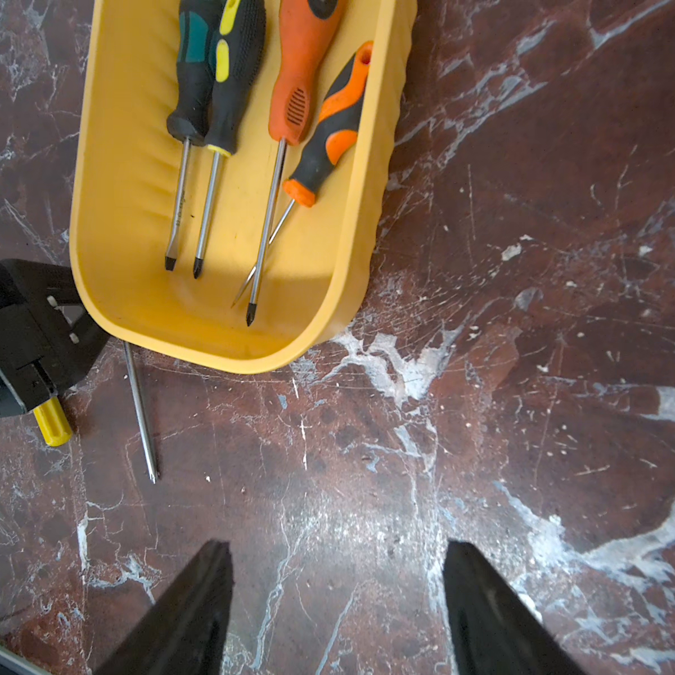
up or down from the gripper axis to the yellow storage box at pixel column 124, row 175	up
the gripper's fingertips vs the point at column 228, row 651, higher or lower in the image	higher
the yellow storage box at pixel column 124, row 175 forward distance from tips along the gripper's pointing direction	6.8 inches
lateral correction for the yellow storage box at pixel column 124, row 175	left
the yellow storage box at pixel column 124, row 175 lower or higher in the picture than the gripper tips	higher
